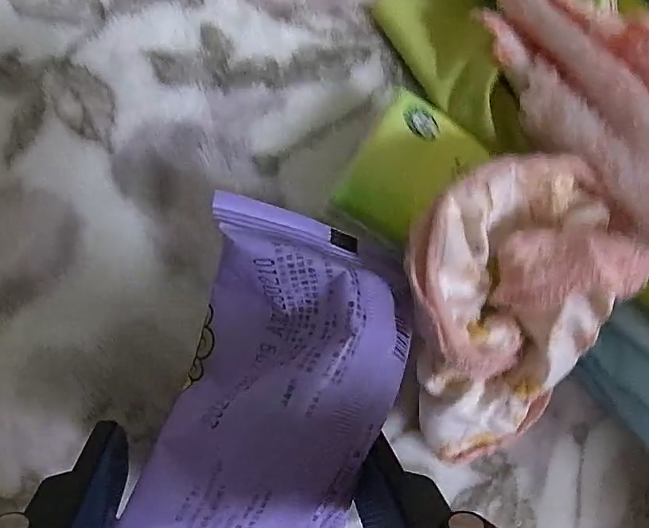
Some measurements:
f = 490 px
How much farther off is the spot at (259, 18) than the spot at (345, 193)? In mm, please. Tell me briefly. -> 35 millimetres more distance.
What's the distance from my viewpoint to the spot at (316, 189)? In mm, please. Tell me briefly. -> Roughly 157 millimetres.
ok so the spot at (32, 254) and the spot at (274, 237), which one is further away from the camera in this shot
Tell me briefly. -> The spot at (32, 254), it's more distant.
